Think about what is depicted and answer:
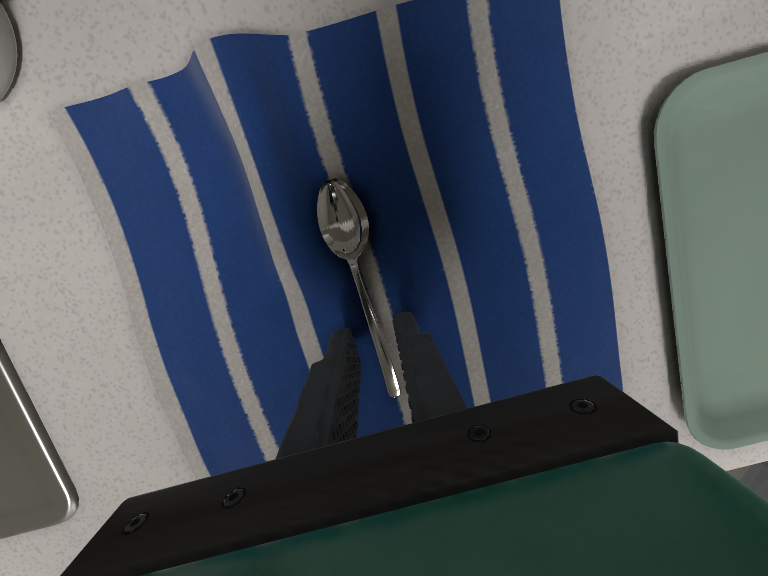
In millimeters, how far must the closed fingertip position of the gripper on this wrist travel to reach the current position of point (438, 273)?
56

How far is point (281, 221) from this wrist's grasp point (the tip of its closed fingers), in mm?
85

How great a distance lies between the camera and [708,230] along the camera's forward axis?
0.640 feet

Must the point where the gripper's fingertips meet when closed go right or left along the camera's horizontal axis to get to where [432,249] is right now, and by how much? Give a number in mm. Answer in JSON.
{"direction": "right", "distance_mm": 34}

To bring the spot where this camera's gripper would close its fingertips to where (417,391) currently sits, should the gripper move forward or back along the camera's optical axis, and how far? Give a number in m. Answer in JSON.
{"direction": "back", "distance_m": 0.081}

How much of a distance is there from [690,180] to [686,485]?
0.726 ft

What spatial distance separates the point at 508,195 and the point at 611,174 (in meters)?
0.06

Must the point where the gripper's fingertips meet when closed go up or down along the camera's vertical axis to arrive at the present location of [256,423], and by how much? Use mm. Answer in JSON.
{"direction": "down", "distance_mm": 60}

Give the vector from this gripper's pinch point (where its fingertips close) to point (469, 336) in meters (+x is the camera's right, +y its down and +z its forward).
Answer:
(0.059, 0.001, 0.022)

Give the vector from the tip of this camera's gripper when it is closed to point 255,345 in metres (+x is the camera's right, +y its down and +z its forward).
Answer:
(-0.077, 0.007, 0.020)

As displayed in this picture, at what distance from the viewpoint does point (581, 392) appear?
0.218 ft

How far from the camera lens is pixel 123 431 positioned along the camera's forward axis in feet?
0.70

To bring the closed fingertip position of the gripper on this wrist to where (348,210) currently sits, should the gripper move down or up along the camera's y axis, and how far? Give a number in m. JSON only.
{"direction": "up", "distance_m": 0.075}

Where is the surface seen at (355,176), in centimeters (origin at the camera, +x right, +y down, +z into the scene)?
(-1.6, -6.5, 18.6)

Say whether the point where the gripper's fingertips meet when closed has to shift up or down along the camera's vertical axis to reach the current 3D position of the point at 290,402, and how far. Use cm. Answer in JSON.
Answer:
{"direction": "down", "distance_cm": 4.5}

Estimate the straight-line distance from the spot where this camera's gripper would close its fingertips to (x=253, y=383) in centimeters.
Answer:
9.0

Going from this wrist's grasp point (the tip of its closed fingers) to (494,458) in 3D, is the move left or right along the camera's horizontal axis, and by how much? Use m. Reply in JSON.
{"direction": "right", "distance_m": 0.024}

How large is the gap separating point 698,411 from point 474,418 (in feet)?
0.79

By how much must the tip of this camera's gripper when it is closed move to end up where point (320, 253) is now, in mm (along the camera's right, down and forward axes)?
(-33, -50, 7)

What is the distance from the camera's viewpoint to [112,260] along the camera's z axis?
0.19 meters
